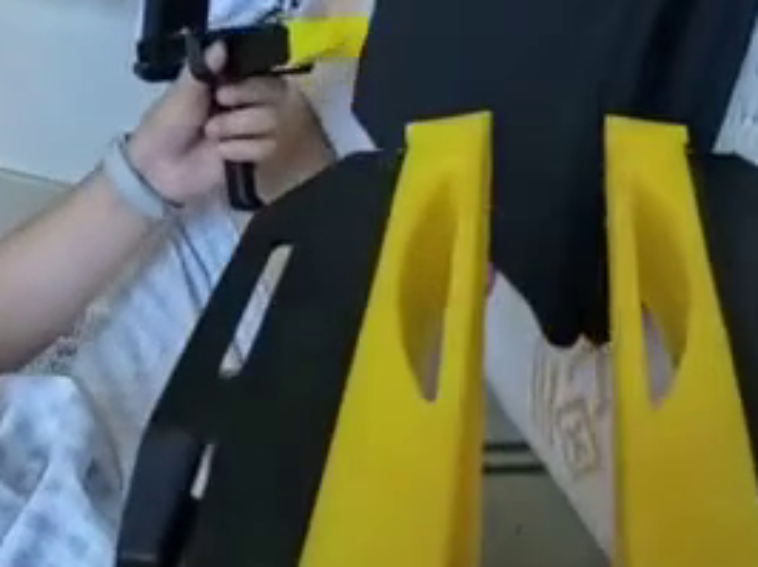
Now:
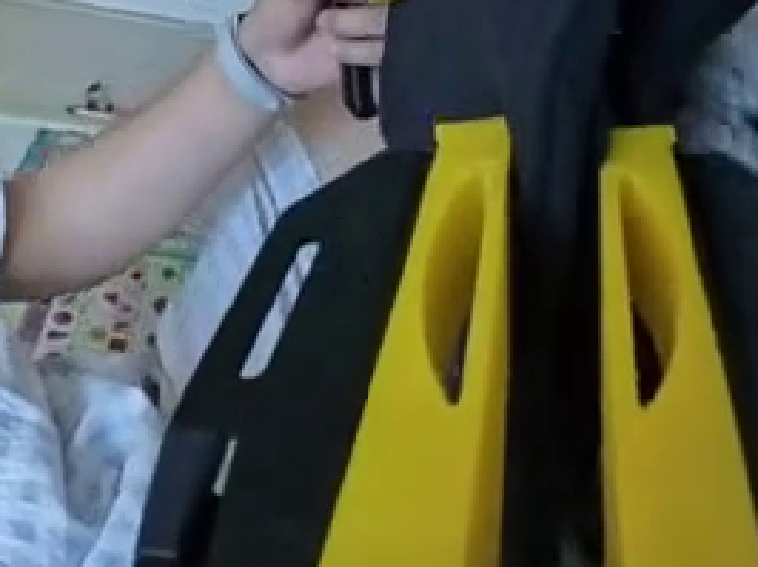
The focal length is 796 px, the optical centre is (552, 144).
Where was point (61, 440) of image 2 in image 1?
out of view
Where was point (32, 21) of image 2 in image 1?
out of view
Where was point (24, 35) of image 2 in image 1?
out of view
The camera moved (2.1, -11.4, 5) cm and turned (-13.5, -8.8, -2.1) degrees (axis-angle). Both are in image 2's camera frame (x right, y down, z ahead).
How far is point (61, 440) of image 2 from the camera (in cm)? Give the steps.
Match in image 1: out of view, so can't triangulate
Estimated depth ≈ 37.0 cm
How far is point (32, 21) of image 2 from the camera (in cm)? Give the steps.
Match in image 1: out of view, so can't triangulate
Estimated depth ≈ 259.6 cm
